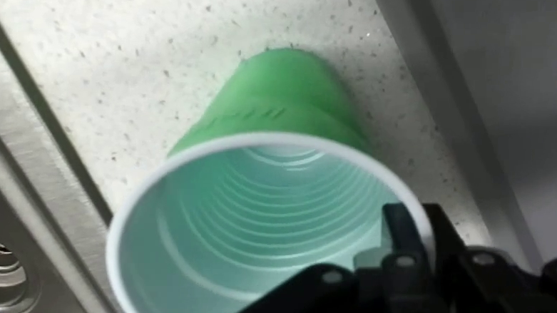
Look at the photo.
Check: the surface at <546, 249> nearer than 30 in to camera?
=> Yes
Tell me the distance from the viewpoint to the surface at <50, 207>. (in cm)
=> Estimated at 27.7 cm.
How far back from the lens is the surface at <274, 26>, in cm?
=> I'd say 23.0 cm.
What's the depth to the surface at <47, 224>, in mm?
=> About 287 mm from the camera.
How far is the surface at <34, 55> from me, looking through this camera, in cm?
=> The surface at <34, 55> sits about 24.2 cm away.
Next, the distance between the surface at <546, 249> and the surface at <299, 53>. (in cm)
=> Close to 17.8 cm.
